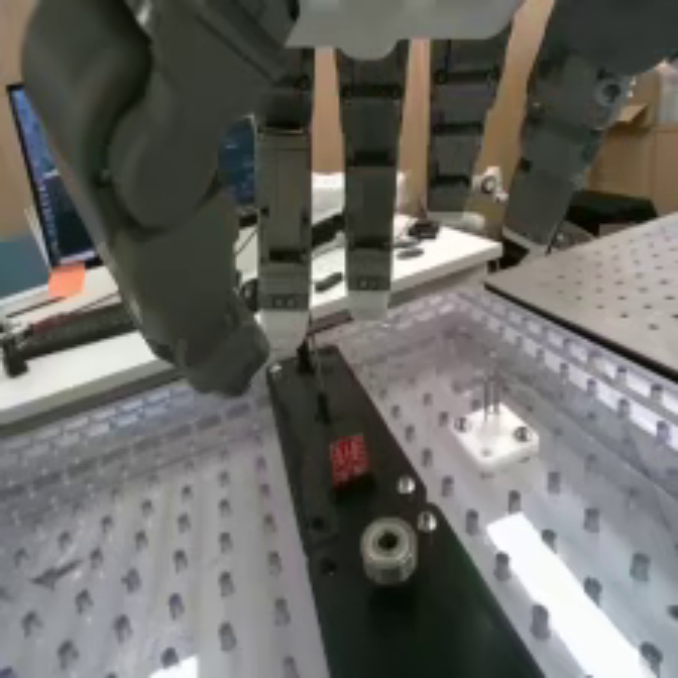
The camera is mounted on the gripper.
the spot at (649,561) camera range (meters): 0.172
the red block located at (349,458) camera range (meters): 0.230
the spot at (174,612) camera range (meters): 0.197
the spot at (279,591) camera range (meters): 0.195
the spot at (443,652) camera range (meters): 0.152
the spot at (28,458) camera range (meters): 0.346
